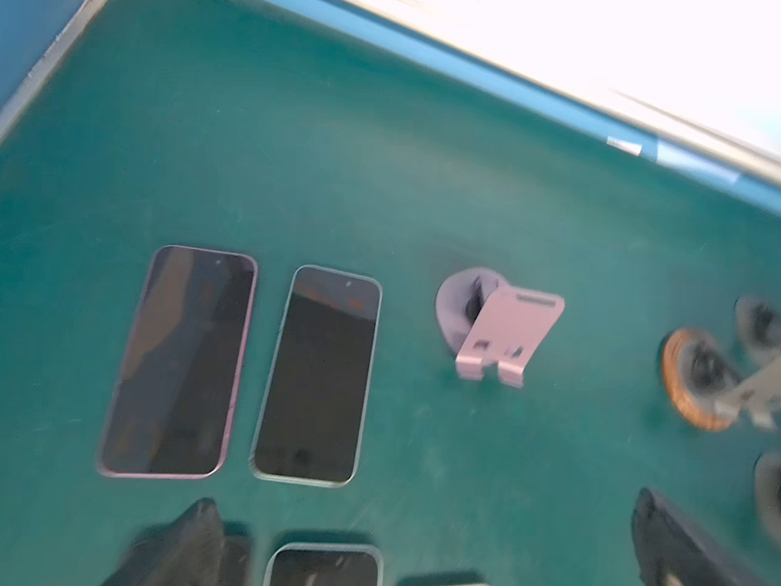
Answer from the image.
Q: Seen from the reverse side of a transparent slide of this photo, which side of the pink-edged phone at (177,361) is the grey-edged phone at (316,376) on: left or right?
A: left
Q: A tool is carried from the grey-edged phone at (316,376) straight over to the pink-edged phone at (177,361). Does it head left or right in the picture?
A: left
